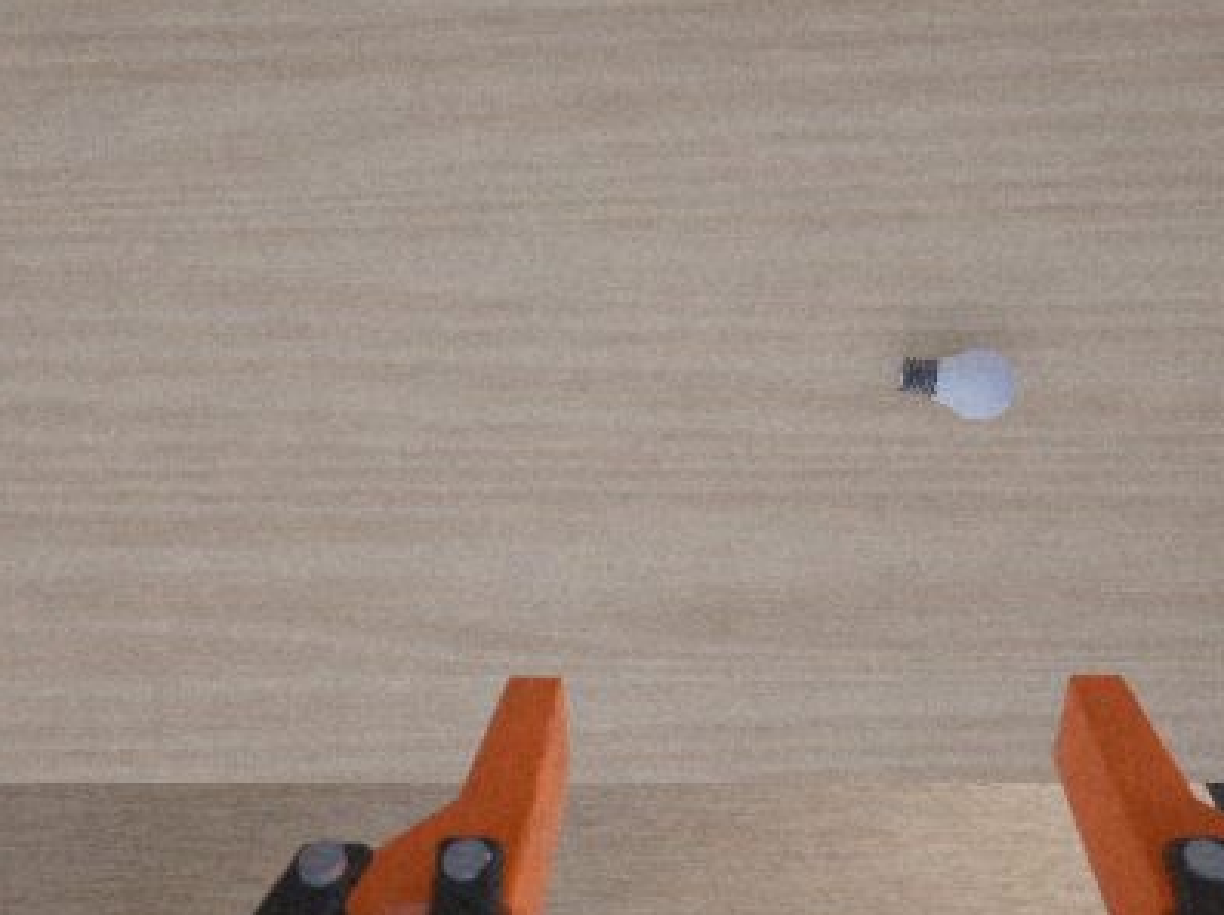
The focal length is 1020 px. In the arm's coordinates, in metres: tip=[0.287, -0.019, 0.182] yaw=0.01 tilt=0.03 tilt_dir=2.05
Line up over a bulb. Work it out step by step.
Bulb: pixel (960, 380)
Going straight down, the gripper lands at: (777, 219)
Gap right in the picture ≈ 0.065 m
Gap up in the picture ≈ -0.052 m
Picture right, in the arm's axes = (cos(yaw), sin(yaw)) = (cos(0.01), sin(0.01)) = (1.000, 0.010)
Picture up, in the arm's axes = (-sin(yaw), cos(yaw)) = (-0.010, 1.000)
Move = gap right × picture right + gap up × picture up = 0.065 × (1.000, 0.010) + (-0.052) × (-0.010, 1.000) = (0.066, -0.051) m
Target = tip + move = (0.287, -0.019) + (0.066, -0.051) = (0.353, -0.070) m
Length of the move = √(0.066² + (-0.051)²) = 0.083 m
Already lined up (within 0.02 m)? 0.083 ≥ 0.02, so no
